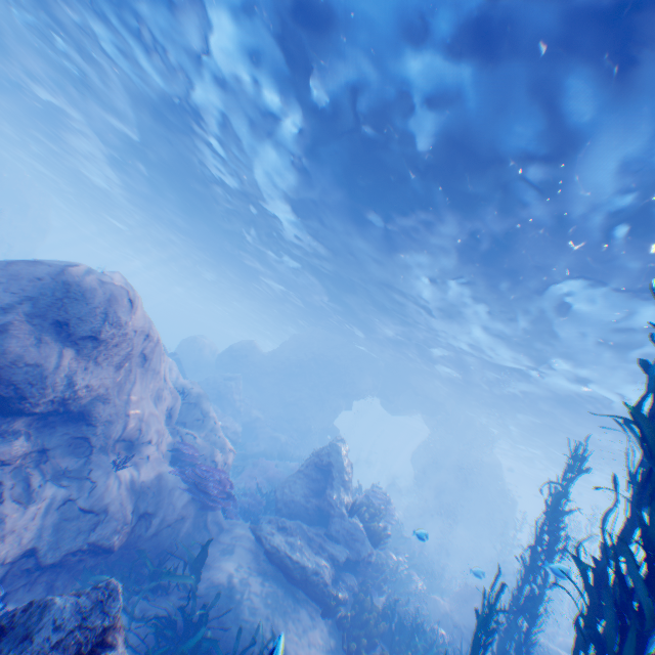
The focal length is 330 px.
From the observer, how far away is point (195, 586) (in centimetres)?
725

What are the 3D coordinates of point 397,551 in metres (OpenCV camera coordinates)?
(3.55, 11.31, 16.56)

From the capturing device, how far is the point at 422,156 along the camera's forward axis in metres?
9.41

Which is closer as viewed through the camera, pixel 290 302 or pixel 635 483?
pixel 635 483

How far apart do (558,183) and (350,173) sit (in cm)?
620

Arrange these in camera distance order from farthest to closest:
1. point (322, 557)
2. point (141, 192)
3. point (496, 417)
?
point (496, 417)
point (141, 192)
point (322, 557)

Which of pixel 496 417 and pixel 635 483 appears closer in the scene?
pixel 635 483

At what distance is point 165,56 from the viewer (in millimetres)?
10883

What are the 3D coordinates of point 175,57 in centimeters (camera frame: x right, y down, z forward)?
(-497, -882, 1071)

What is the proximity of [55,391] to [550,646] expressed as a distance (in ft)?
63.0

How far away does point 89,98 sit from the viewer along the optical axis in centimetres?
1557

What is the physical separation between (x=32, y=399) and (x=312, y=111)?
10164mm

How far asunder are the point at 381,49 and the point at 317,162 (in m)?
4.56

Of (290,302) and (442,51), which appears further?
(290,302)

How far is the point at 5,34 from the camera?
14273 millimetres

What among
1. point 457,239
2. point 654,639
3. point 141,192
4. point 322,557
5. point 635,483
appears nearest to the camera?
point 635,483

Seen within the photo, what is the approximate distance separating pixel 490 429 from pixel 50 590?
36.2 meters

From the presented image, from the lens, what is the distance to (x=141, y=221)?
1176 inches

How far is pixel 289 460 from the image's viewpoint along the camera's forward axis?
2339 centimetres

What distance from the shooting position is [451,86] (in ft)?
24.4

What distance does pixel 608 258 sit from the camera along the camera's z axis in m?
9.37

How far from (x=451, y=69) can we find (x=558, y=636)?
75.9ft

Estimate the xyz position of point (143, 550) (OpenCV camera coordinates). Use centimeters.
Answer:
(-420, 509, 748)
